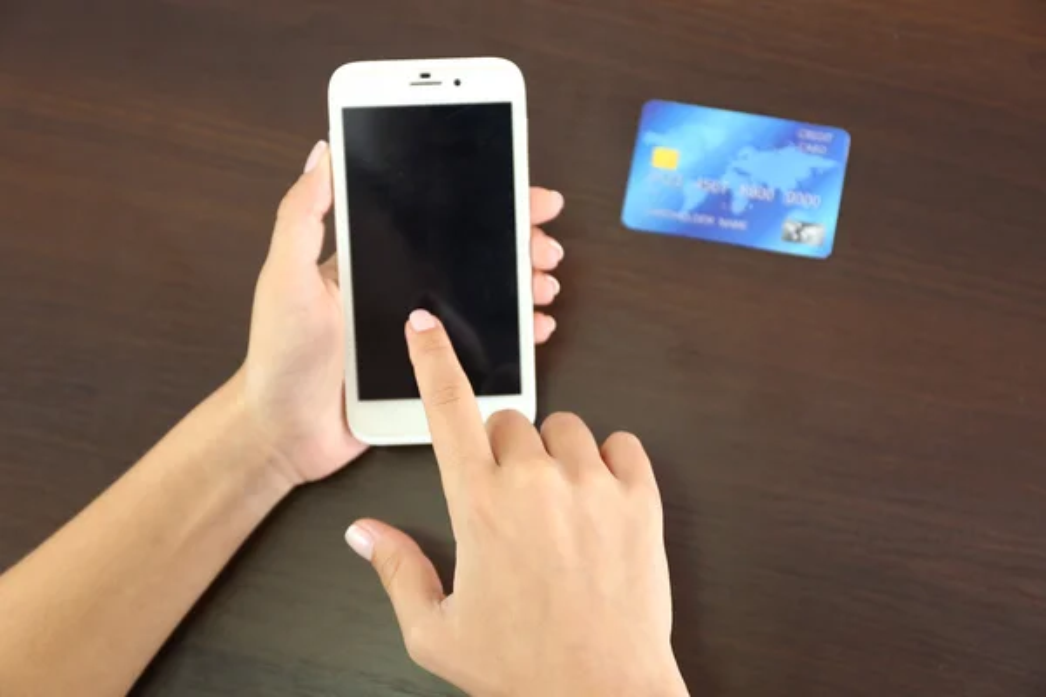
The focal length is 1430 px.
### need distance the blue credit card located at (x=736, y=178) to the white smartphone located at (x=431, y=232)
~12.6 centimeters.

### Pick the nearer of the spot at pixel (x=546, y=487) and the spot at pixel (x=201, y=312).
The spot at pixel (x=546, y=487).

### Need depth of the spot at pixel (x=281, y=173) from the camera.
~57.4 centimeters.

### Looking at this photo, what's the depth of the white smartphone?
~54.8 centimeters.

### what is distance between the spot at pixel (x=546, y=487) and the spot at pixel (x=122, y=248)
~21.8 centimeters.

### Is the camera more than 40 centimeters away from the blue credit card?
Yes.

